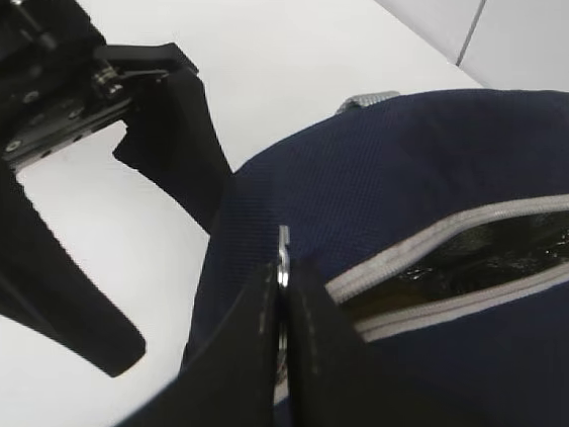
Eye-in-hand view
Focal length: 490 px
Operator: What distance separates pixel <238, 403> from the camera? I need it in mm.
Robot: Approx. 67 millimetres
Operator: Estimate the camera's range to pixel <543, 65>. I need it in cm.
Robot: Approx. 49.7 centimetres
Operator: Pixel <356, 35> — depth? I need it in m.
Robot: Approx. 0.620 metres
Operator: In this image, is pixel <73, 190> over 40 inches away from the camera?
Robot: No
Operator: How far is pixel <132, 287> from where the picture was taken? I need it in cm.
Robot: Approx. 40.8 centimetres
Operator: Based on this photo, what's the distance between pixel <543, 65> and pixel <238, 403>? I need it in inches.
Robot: Approx. 21.1 inches
